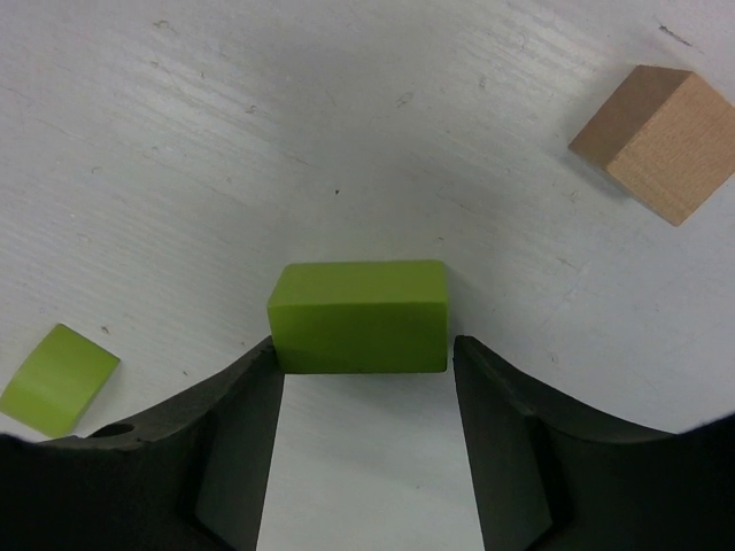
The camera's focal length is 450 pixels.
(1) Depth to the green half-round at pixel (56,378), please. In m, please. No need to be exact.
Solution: 0.16 m.
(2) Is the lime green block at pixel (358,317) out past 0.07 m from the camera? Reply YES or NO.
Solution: YES
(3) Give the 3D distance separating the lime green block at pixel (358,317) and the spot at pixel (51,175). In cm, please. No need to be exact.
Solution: The distance is about 10 cm.
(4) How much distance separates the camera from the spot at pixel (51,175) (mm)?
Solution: I'd estimate 137 mm.
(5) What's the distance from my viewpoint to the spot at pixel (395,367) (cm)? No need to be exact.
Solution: Estimated at 14 cm.
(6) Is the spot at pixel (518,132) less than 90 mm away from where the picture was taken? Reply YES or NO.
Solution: NO
